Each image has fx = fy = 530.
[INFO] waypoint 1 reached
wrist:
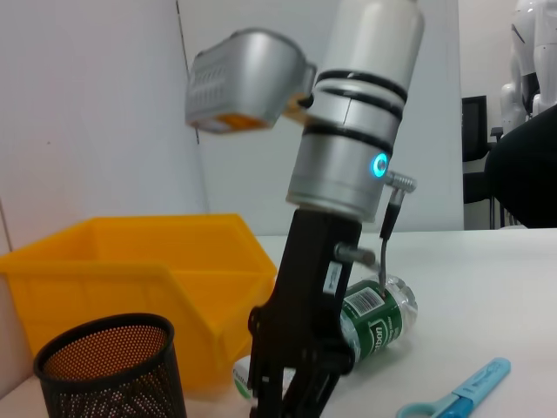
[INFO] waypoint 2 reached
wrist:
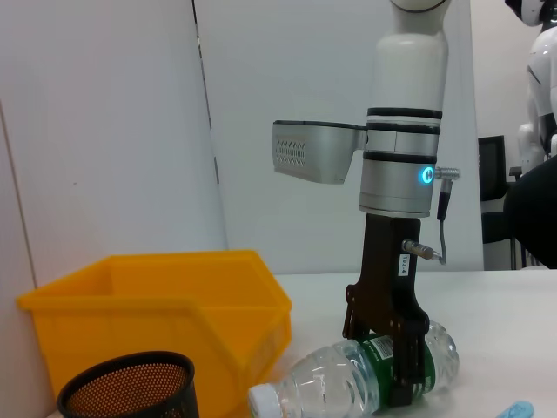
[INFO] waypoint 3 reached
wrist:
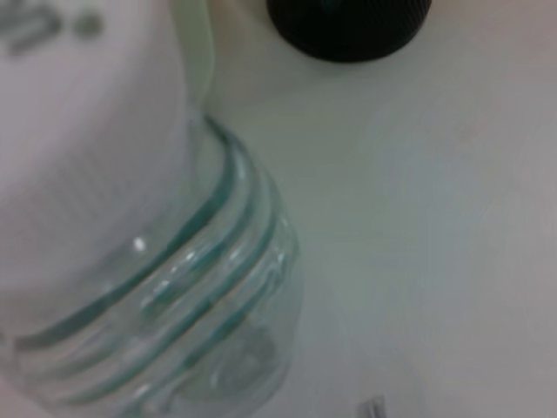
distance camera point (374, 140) Maybe 23.3 cm.
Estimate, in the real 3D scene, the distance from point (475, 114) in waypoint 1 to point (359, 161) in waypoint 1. Around 247.8 cm, point to point.
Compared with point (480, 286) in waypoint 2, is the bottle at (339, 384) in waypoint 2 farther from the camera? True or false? False.
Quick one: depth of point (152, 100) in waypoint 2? Close to 70.5 cm.
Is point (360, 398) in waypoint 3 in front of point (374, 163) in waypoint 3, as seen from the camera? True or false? True.
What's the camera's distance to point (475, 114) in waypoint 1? The camera is 255.7 cm from point (475, 114) in waypoint 1.
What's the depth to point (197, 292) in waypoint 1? I'd estimate 55.2 cm.
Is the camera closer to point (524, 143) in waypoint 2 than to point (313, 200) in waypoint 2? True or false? False.
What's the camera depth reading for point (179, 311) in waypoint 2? I'd estimate 42.0 cm.
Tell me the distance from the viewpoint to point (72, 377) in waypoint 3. Roughly 19.5 cm from the viewpoint.
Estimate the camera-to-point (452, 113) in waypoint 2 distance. Looks like 74.1 cm.
